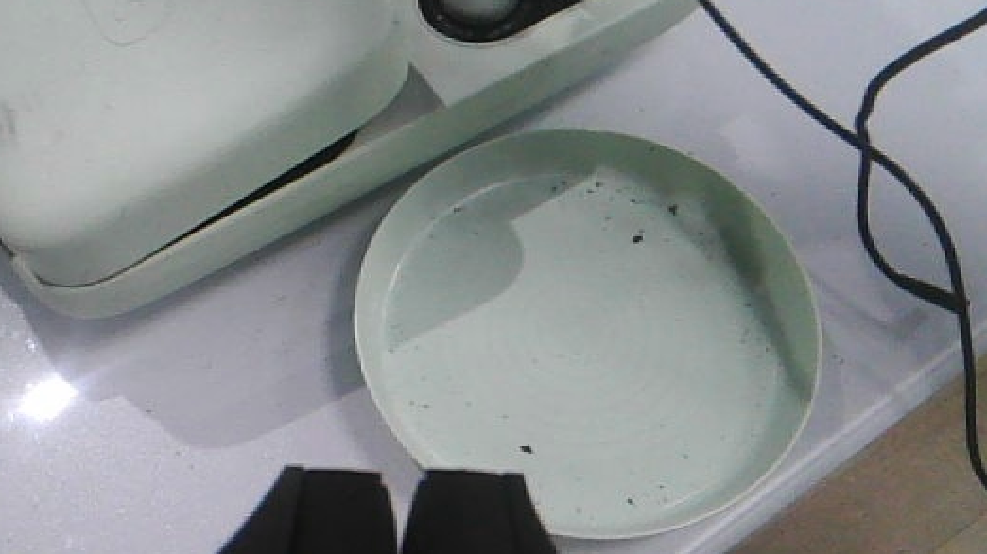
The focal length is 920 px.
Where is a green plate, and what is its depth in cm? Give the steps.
Location: (588, 320)
Endpoints: (382, 225), (796, 432)
Size in pixels = sqrt((796 - 382)^2 + (432 - 225)^2) = 463 px
True size: about 18.2 cm
Depth = focal length * true size / size in pixels = 920 * 18.2 / 463 = 36.2 cm
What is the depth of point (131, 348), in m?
0.391
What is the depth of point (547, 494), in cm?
35.4
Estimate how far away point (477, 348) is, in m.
0.383
